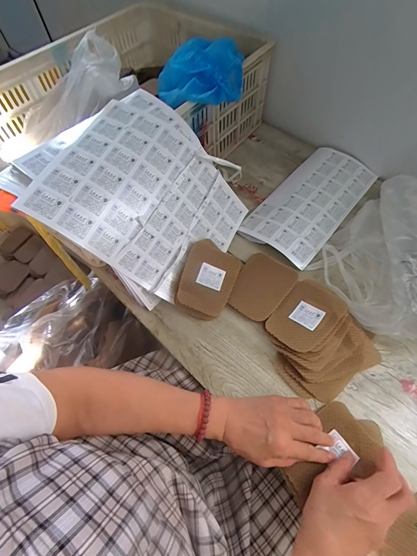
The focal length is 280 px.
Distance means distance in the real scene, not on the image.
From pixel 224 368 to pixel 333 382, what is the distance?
6.61 inches

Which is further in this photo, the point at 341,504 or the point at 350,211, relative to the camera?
the point at 350,211

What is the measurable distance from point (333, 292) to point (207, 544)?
392mm

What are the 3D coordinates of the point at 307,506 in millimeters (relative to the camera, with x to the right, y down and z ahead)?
(119, 273, 338)

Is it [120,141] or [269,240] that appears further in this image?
[269,240]

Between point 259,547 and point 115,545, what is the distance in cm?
27.0

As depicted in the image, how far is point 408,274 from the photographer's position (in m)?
0.42

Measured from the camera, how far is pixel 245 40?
58.4 cm

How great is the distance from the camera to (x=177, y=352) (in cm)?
47.7

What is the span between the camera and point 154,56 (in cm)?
97.5

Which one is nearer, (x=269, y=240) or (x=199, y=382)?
(x=199, y=382)

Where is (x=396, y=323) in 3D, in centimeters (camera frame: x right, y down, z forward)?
(28.7, 7.0, 43.3)

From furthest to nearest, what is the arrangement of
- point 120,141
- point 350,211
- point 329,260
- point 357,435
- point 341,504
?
point 350,211
point 329,260
point 120,141
point 357,435
point 341,504

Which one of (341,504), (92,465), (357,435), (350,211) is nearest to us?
(92,465)

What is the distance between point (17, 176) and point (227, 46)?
1.481 ft

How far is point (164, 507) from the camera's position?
1.060 feet

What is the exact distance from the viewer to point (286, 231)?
0.57m

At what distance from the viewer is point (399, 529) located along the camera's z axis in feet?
1.14

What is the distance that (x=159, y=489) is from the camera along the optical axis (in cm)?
32.9

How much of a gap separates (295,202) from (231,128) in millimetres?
267

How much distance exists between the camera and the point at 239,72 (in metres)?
0.53

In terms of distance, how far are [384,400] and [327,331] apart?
12.7 centimetres

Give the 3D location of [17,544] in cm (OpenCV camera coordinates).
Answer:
(-11.5, 16.0, 17.0)
